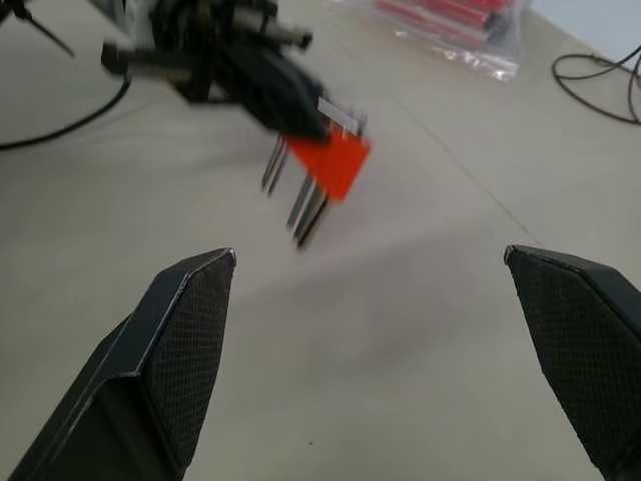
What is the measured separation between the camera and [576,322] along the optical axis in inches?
2.91

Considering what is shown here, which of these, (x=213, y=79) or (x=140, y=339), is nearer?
(x=140, y=339)

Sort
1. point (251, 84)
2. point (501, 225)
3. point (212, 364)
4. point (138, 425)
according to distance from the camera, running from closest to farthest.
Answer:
1. point (138, 425)
2. point (212, 364)
3. point (251, 84)
4. point (501, 225)

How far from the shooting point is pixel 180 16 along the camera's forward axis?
0.647ft

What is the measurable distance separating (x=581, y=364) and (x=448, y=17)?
0.58 metres

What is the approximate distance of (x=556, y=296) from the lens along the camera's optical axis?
0.265 feet

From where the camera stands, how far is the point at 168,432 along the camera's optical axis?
2.49 inches

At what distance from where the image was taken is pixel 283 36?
0.697 feet

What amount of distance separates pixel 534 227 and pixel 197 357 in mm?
363

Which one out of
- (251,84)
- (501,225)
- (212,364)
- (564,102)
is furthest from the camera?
(564,102)

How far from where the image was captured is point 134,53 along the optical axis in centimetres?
18.1

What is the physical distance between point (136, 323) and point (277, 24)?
196mm

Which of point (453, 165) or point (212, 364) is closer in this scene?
point (212, 364)

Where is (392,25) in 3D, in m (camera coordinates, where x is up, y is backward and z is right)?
(0.313, -0.571, 0.111)

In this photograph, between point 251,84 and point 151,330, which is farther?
point 251,84

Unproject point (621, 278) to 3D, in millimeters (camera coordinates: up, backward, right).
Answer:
(-7, -71, 56)

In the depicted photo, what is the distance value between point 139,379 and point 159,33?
202 mm

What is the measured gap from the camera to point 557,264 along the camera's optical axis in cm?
8.1

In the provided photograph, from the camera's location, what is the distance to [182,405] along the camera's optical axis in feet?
0.22

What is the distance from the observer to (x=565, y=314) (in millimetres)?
78

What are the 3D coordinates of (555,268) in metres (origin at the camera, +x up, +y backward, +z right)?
(-0.006, -0.081, 0.050)

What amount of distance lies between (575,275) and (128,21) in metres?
0.23

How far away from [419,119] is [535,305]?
1.265 ft
